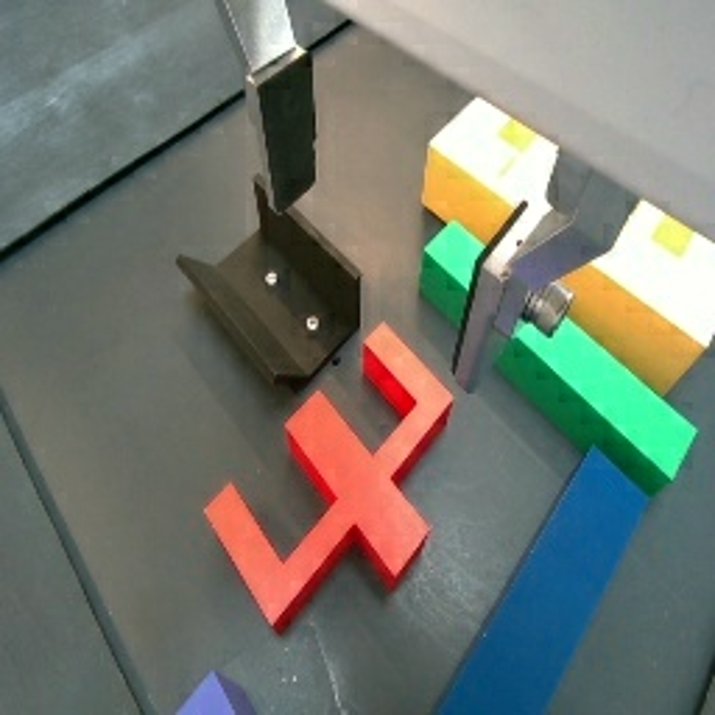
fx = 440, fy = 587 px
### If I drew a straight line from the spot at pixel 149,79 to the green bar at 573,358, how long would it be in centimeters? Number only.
48.7

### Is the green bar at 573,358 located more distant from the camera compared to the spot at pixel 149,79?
No

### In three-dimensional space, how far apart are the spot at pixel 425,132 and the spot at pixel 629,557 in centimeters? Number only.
34.4

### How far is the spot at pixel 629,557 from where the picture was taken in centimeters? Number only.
27.7

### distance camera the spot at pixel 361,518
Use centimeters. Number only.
25.8

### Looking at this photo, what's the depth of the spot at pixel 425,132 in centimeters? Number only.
45.9

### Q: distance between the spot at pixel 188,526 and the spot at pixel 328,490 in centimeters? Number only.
9.5

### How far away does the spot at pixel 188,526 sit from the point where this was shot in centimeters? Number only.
28.6

